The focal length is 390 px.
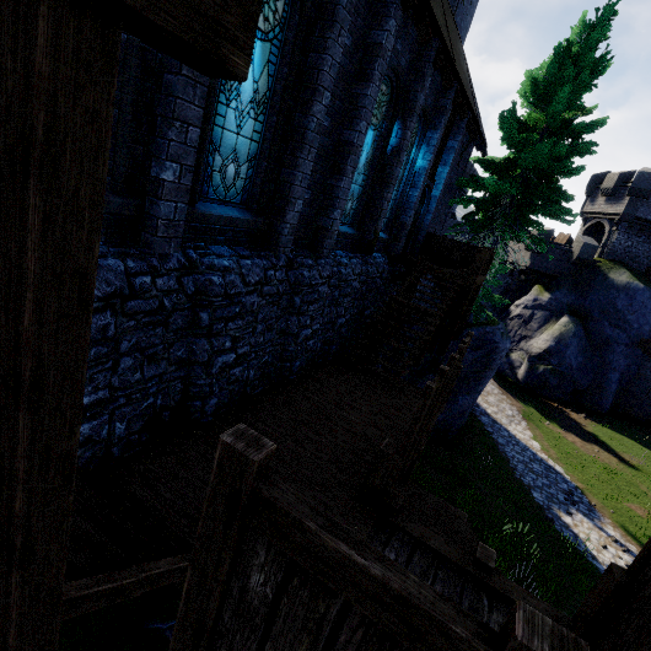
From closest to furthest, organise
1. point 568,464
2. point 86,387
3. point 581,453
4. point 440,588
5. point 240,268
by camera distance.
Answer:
1. point 86,387
2. point 440,588
3. point 240,268
4. point 568,464
5. point 581,453

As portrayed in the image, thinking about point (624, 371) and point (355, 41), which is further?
point (624, 371)

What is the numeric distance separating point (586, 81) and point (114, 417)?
65.1 feet

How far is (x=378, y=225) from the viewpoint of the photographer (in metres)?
12.1

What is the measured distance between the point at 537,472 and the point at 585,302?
18.3m

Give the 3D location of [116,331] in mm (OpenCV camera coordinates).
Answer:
(-2696, 70, 4842)

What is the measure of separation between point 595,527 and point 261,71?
20.0m

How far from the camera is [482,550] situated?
5793mm

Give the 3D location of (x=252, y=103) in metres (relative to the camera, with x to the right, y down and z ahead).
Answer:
(-1.22, -3.62, 6.36)

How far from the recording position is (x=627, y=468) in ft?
75.2

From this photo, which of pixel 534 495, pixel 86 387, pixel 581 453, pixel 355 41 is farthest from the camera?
pixel 581 453

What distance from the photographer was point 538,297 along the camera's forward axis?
33.6 meters

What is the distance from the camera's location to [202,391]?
6649 mm

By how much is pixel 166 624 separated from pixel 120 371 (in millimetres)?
3644

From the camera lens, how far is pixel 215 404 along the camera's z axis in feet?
22.9

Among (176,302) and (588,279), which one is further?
(588,279)

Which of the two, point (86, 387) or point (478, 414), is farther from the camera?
point (478, 414)

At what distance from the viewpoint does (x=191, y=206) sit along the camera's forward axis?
5.82 metres

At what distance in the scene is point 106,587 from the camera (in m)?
3.03

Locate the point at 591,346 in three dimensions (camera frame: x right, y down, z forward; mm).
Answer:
(19762, 1614, 31030)

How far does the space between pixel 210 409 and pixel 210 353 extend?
1.08 metres

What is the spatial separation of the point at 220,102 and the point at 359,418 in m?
6.47

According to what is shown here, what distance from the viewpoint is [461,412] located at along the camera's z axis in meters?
18.9
